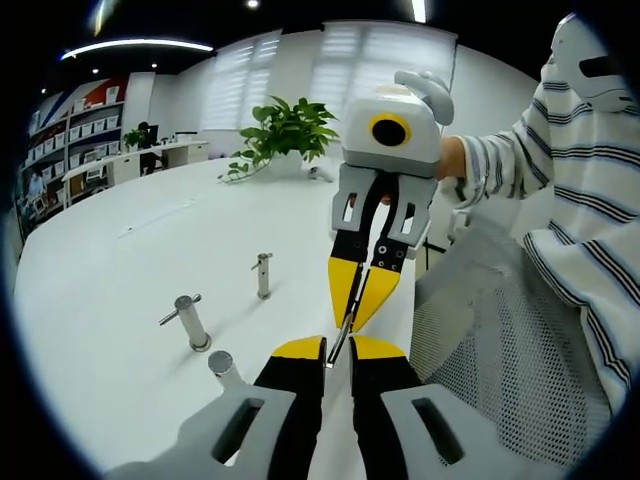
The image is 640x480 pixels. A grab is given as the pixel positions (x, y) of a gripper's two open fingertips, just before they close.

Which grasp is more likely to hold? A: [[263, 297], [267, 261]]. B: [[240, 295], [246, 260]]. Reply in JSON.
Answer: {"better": "A", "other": "slips"}

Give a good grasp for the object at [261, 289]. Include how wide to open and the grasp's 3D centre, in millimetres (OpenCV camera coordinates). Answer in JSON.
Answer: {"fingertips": [[254, 270], [270, 283]], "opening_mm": 33, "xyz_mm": [-90, 41, 252]}

